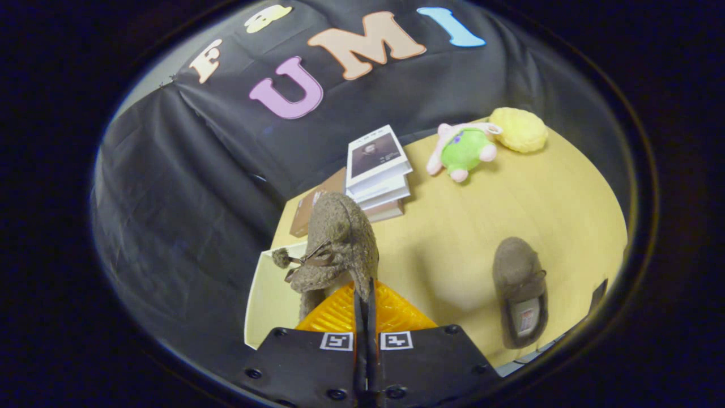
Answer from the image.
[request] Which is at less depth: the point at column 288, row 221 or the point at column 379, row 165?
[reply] The point at column 379, row 165
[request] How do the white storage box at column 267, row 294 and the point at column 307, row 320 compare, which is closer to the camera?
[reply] The point at column 307, row 320
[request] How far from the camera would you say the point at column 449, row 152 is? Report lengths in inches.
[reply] 15.3 inches
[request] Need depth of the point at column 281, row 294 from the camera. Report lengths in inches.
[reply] 14.0 inches
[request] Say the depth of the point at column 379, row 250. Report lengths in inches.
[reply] 16.6 inches
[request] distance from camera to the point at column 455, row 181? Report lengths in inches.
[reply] 17.0 inches
